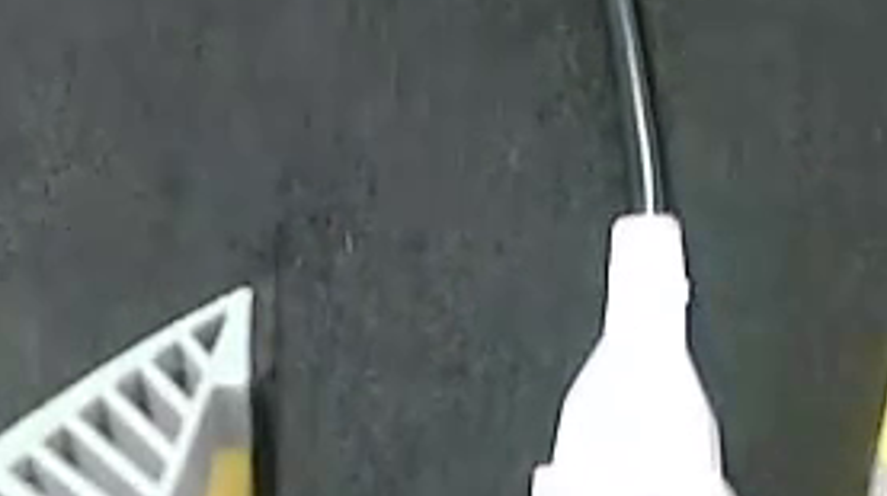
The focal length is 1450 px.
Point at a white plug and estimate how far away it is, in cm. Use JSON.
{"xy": [638, 465], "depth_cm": 17.9}
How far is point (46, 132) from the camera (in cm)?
21.1
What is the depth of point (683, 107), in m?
0.205
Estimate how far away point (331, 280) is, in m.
0.201
